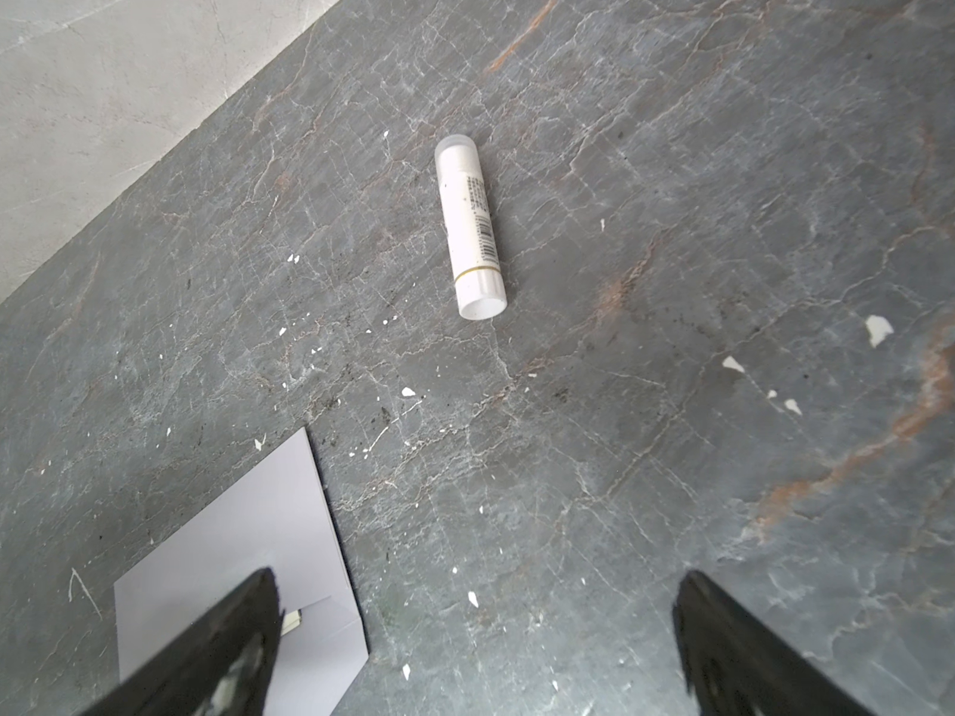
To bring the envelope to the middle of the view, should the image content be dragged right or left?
right
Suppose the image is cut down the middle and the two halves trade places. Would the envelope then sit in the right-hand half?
yes
